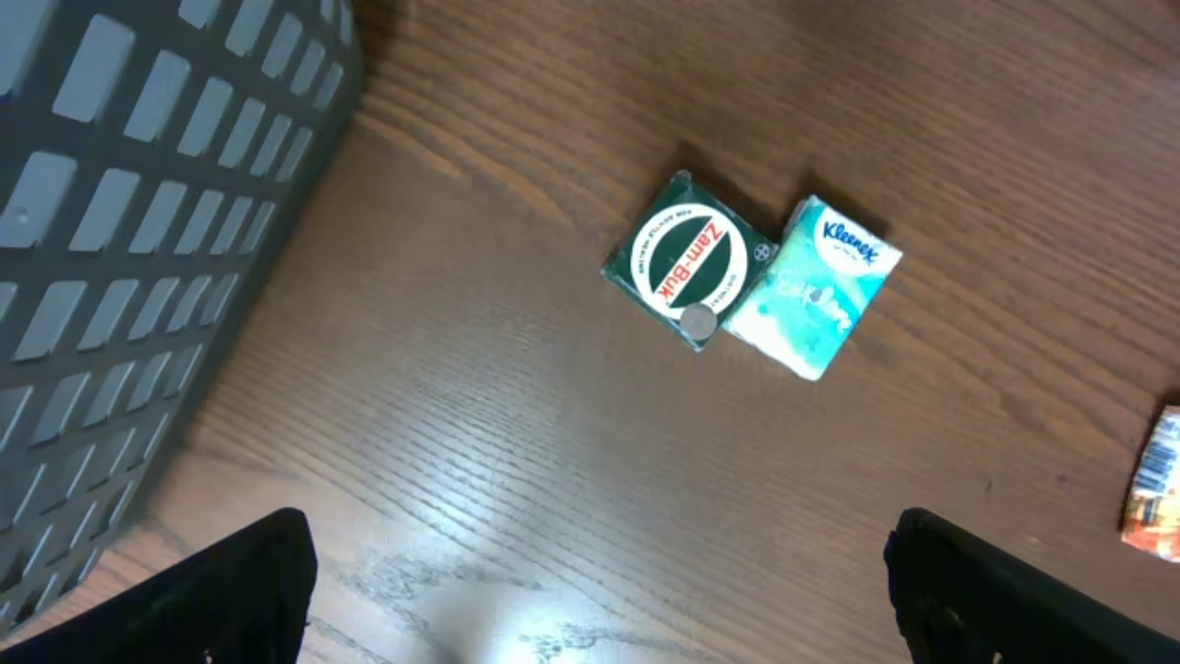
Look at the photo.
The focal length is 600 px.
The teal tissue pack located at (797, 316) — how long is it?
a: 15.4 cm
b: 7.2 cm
b

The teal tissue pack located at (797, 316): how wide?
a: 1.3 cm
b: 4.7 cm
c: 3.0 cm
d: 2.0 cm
b

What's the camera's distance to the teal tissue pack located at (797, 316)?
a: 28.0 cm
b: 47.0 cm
a

